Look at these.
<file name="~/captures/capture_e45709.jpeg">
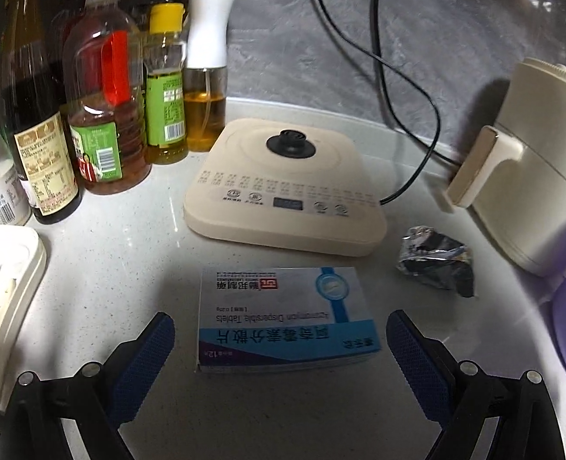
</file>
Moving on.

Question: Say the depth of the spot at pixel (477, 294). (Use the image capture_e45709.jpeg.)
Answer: Roughly 210 mm from the viewpoint.

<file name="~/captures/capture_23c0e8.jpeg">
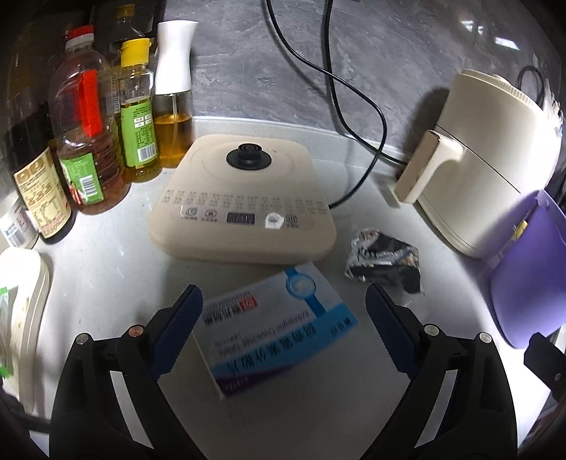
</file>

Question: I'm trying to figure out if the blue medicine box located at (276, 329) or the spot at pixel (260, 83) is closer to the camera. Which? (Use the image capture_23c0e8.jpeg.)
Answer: I'd say the blue medicine box located at (276, 329).

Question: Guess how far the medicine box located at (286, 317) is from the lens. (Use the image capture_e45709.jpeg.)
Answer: Maybe 145 mm.

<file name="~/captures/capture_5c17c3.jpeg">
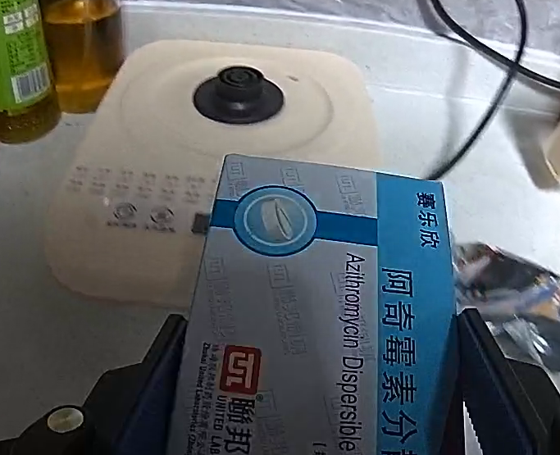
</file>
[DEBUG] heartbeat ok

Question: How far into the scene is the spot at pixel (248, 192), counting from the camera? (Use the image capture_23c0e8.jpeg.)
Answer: 216 mm.

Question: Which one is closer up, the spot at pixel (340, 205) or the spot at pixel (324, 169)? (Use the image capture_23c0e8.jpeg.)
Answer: Closer: the spot at pixel (340, 205)

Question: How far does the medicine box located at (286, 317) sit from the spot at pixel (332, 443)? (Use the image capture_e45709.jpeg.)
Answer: Just about 80 mm.

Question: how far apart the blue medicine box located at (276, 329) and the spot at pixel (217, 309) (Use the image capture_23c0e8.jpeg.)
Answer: Around 40 mm.

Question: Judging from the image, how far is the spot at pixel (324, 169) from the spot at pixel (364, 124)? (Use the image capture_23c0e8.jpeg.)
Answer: About 115 mm apart.

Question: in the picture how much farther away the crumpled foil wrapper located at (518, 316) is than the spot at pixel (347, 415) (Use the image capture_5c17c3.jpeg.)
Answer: Approximately 87 mm.

